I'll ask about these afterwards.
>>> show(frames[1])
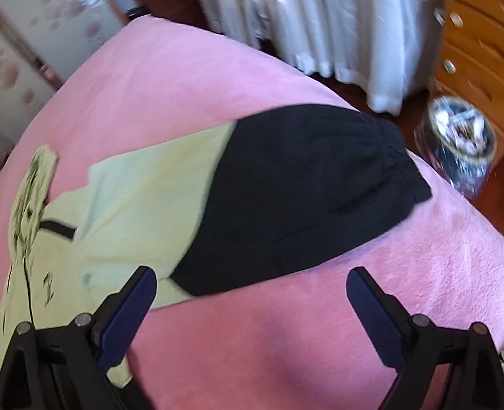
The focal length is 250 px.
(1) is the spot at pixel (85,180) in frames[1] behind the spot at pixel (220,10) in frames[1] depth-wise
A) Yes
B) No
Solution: B
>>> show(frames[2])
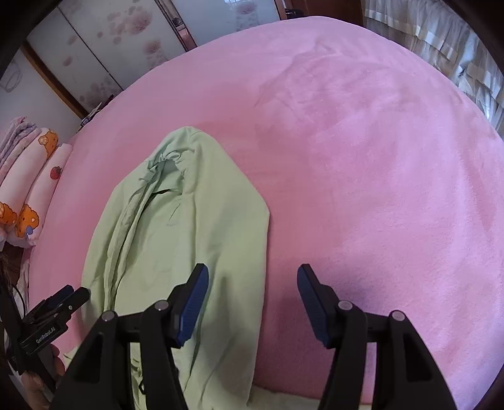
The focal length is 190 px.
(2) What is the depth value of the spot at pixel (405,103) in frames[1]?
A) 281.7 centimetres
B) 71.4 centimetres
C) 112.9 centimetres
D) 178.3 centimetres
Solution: B
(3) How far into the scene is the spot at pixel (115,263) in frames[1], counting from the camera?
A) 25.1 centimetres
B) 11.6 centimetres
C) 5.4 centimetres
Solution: A
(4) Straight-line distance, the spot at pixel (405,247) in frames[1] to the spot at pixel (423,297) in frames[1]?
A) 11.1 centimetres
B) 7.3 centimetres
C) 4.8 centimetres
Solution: C
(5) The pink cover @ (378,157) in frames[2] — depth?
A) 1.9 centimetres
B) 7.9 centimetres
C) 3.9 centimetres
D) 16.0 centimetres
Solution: D
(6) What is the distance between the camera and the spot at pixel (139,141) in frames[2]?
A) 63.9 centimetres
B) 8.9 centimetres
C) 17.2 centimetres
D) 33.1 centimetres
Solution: D
